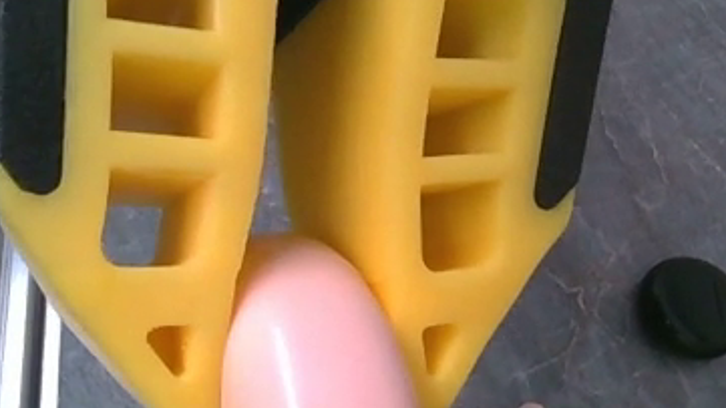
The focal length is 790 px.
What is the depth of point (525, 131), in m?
0.09
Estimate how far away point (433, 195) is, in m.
0.10
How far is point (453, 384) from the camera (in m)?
0.10
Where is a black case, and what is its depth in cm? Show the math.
Position in the image: (690, 308)
Edges: (691, 258), (691, 358)
Apparent span = 358 - 258 = 100 px
Real span ≈ 4.8 cm
Depth = focal length * real span / apparent span = 790 * 4.8 / 100 = 37.9 cm
